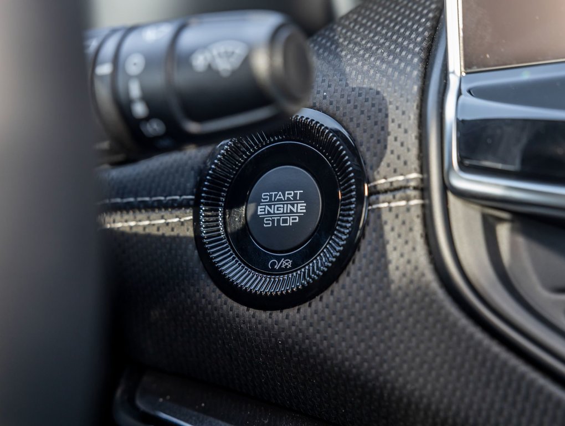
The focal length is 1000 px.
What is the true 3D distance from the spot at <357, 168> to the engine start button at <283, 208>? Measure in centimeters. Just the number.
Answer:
3.1
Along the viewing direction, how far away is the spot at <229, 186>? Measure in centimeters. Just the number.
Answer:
35.8
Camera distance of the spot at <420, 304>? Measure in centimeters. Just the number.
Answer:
31.9
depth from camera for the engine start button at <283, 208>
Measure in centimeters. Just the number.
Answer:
34.5
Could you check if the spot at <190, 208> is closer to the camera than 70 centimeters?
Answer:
Yes
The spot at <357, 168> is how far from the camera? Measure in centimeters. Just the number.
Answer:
33.2
